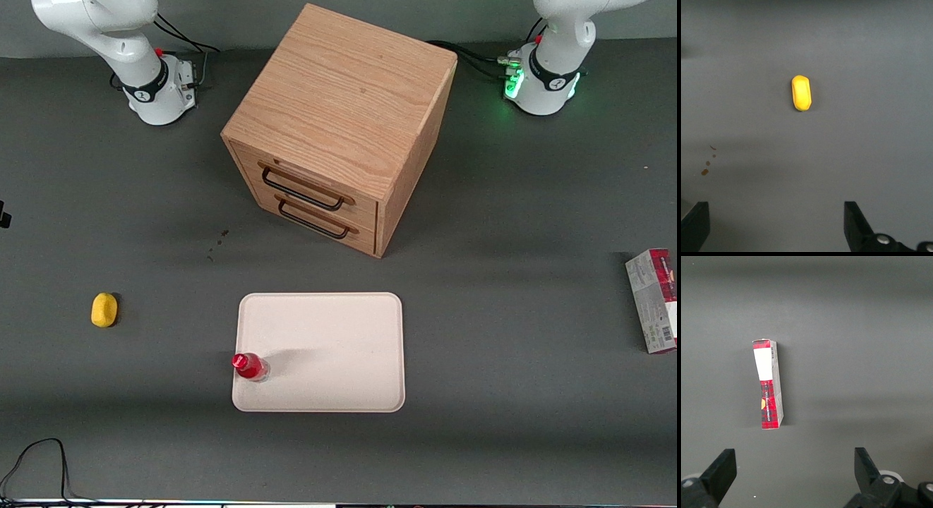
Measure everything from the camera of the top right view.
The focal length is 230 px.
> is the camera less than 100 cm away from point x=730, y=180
Yes.
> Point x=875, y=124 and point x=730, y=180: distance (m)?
0.406 m.
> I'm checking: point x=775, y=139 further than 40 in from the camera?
No.
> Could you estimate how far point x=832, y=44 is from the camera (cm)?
54.1 cm.
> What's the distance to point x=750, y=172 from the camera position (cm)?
59.7 cm.
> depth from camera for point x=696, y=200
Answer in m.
0.605 m.
